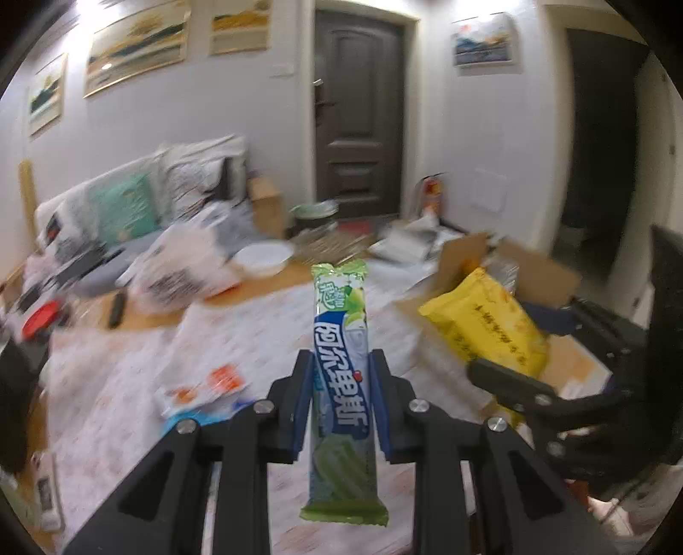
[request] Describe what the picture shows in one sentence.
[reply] A black robotic gripper holds a long green and blue snack packet upright over a cluttered, cloth-covered table in a living room, with a sofa on the left and another black robot arm near a yellow bag and a cardboard box on the right.
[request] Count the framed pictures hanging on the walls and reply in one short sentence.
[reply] There are four framed pictures on the walls.
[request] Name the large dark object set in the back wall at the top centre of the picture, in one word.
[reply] Door
[request] For this image, determine the depth of the patterned tablecloth at (128, 384). In feet, please.
[reply] 1.0 ft.
